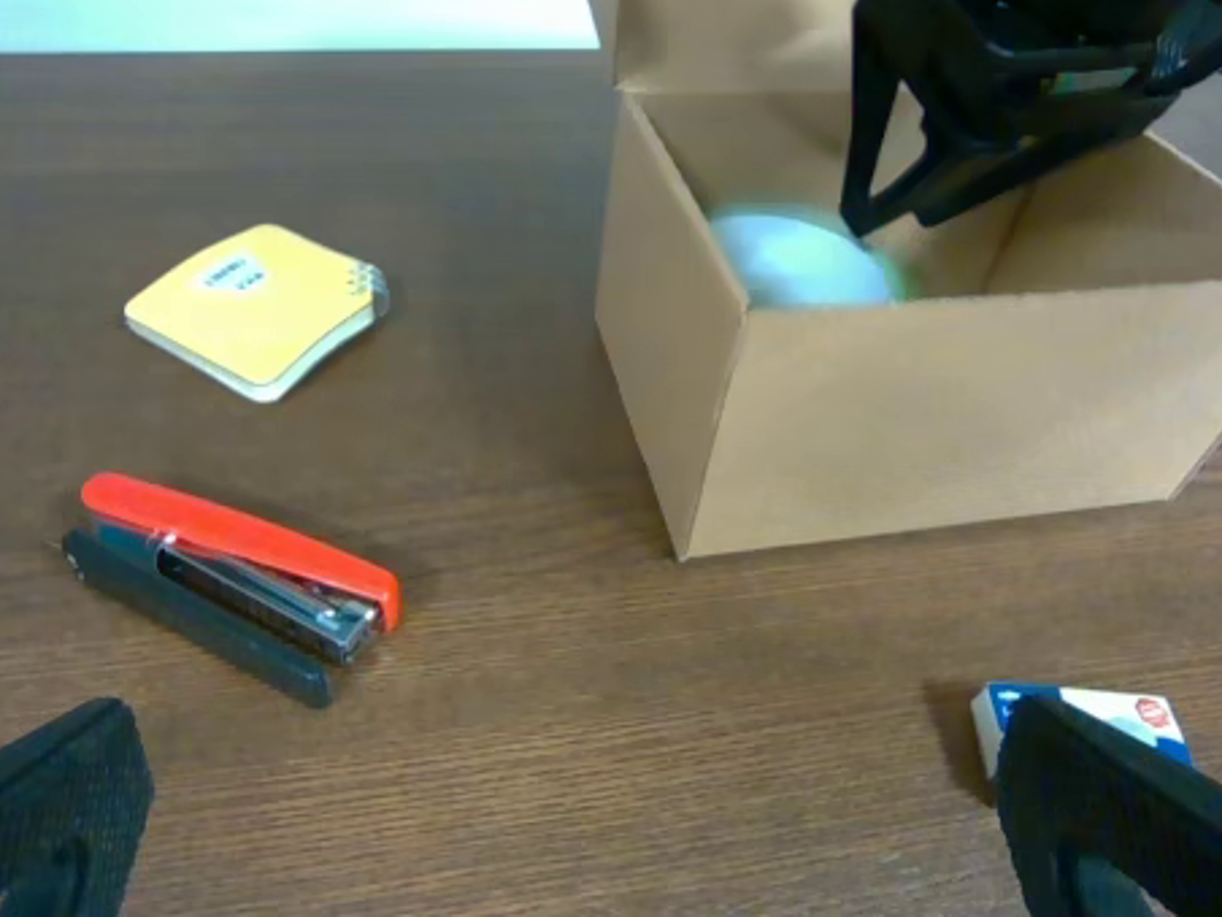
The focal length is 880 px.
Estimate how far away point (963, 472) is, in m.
0.281
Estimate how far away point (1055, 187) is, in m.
0.359
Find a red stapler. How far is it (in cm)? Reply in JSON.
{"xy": [266, 593], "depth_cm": 24.8}
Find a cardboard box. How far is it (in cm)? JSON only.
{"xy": [1034, 393], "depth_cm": 25.8}
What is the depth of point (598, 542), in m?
0.291
